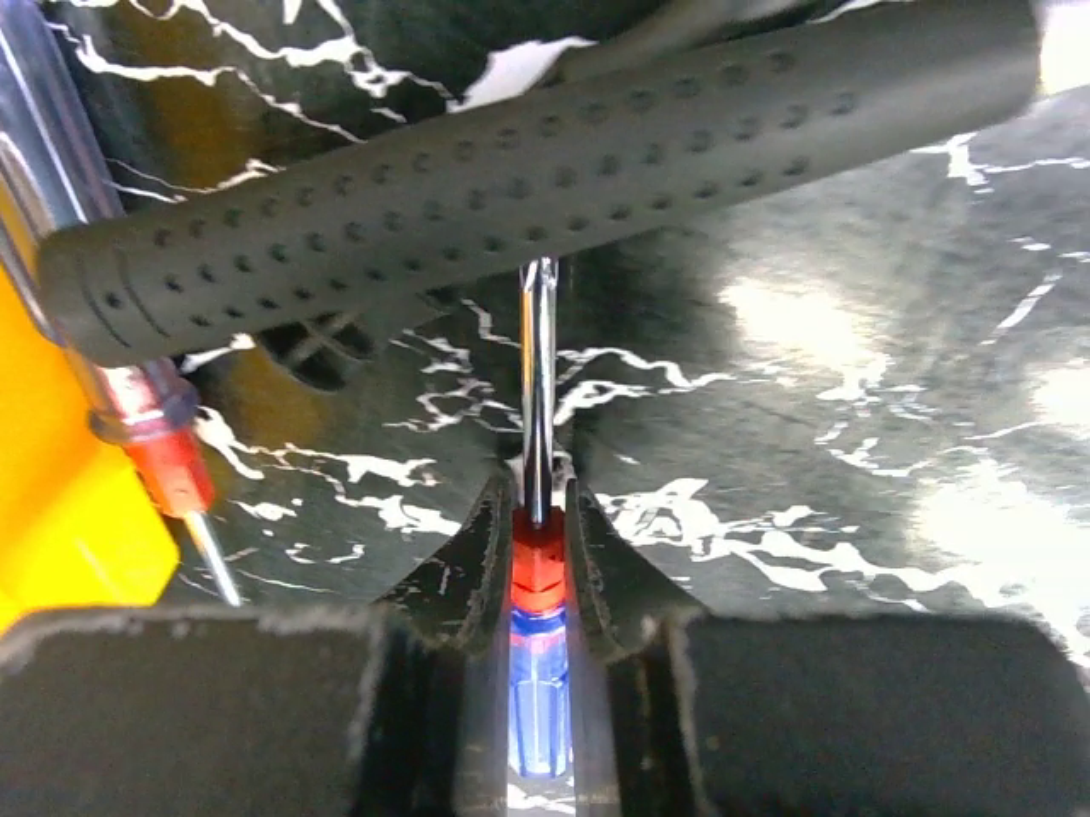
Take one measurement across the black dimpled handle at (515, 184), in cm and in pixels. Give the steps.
Real size ≈ 12.4 cm
Endpoints: (56, 323), (1036, 28)
Size in the image = √((1036 − 56)² + (323 − 28)²) = 1023 px
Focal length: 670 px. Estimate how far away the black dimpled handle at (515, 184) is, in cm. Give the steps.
Distance = focal length × real size ÷ size in the image = 670 × 12.4 ÷ 1023 = 8.1 cm
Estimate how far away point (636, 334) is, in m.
0.127
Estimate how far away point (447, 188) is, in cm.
7.9
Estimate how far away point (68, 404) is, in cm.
13.6
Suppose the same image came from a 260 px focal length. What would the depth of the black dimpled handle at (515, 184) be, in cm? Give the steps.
Distance = focal length × real size ÷ size in the image = 260 × 12.4 ÷ 1023 = 3.2 cm
